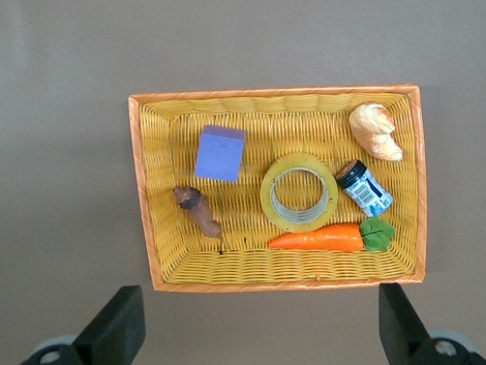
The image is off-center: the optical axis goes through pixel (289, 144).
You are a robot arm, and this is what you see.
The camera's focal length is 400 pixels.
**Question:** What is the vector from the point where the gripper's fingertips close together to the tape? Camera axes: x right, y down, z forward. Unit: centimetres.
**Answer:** [1.9, 5.2, 42.1]

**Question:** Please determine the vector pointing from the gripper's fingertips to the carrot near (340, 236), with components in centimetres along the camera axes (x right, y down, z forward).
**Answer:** [8.8, 7.7, 43.0]

